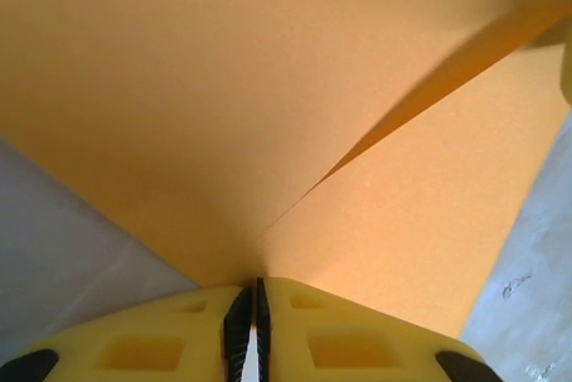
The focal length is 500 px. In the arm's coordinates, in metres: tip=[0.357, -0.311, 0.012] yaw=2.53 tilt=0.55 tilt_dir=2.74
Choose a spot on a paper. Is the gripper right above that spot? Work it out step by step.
Paper: pixel (224, 1)
Going straight down, the gripper lands at: (245, 300)
Error right in the picture ≈ -0.006 m
Error up in the picture ≈ 0.056 m
Picture right, in the arm's axes = (cos(yaw), sin(yaw)) = (cos(2.53), sin(2.53)) = (-0.819, 0.574)
Picture up, in the arm's axes = (-sin(yaw), cos(yaw)) = (-0.574, -0.819)
Move = error right * picture right + error up * picture up = -0.006 * (-0.819, 0.574) + 0.056 * (-0.574, -0.819) = (-0.027, -0.049) m
Goal = tip + move = (0.357, -0.311) + (-0.027, -0.049) = (0.330, -0.360) m
Distance to move = sqrt((-0.027)^2 + (-0.049)^2) = 0.056 m
Lined up (within 0.02 m)? 0.056 >= 0.02, so no
